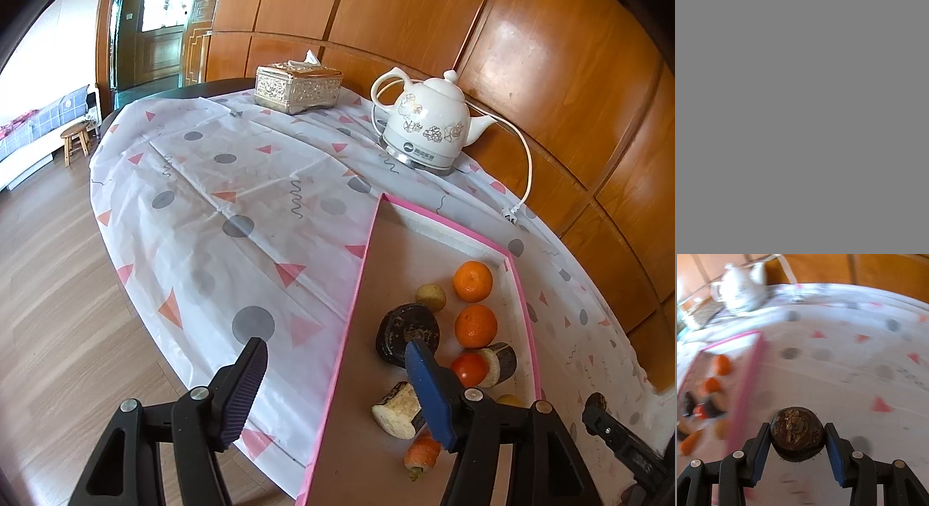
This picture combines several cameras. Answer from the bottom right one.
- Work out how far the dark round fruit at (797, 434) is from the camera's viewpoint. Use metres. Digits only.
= 0.097
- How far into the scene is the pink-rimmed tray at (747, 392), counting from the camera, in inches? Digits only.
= 8.1
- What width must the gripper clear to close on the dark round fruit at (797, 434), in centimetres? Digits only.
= 3.9
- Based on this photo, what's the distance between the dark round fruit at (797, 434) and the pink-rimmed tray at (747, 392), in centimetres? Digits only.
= 13.3
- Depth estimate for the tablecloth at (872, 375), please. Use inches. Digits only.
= 7.6
